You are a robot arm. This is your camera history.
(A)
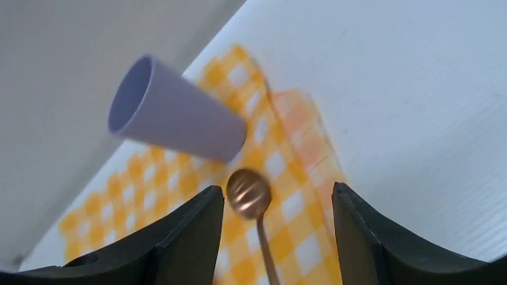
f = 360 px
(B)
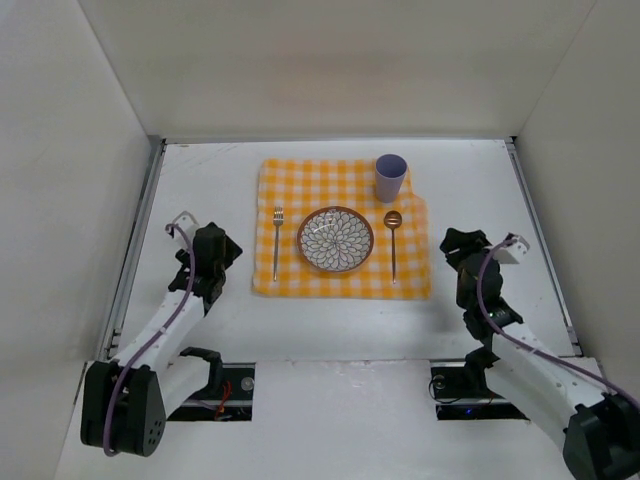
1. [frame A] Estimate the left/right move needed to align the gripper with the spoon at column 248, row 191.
left by 3.5 centimeters
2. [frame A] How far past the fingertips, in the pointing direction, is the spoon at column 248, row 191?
10.9 centimeters
